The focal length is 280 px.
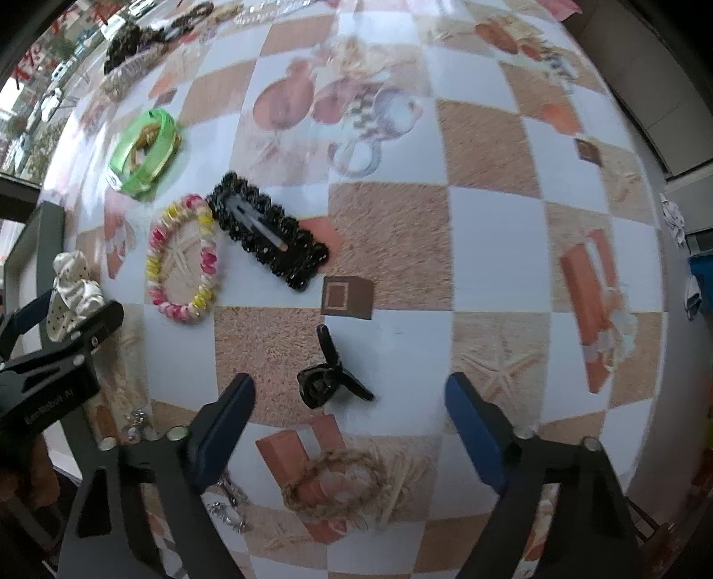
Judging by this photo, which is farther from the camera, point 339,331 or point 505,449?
point 339,331

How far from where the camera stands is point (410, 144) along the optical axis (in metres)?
0.134

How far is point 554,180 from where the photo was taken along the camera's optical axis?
124 millimetres

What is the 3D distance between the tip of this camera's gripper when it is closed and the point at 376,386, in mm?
15

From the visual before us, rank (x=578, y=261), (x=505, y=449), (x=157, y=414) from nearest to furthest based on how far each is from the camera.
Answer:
(x=505, y=449) → (x=578, y=261) → (x=157, y=414)

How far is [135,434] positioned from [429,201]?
0.266 meters

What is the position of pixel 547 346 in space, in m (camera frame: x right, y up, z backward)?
(0.113, -0.024, -0.125)

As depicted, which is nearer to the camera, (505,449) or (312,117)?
(505,449)

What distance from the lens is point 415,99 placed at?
0.134 metres

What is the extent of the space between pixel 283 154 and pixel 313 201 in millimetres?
39

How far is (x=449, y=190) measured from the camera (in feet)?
0.433

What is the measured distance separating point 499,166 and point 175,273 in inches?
8.15

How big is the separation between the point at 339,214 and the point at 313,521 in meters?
0.190

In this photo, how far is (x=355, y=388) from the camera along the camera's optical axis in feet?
0.417

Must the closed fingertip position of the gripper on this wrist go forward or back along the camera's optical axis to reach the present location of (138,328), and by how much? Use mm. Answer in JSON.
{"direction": "forward", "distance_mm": 21}

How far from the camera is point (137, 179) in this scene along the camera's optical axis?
0.139m

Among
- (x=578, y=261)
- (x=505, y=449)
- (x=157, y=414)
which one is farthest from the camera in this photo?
(x=157, y=414)

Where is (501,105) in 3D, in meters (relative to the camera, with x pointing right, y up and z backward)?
(0.103, 0.135, -0.127)

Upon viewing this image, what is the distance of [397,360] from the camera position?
0.134 meters

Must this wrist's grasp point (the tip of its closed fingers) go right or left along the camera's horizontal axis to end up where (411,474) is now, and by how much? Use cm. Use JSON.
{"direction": "right", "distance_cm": 3.4}

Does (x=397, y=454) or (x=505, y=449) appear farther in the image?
(x=397, y=454)

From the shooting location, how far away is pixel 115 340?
0.501ft

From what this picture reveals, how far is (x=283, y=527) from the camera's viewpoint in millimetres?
139

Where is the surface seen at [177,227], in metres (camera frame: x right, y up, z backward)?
(-0.111, 0.049, -0.147)

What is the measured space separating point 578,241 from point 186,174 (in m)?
0.259

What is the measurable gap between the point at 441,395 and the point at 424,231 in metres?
0.085

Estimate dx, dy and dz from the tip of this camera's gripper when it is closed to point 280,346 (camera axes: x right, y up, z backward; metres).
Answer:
(-0.037, 0.014, -0.010)
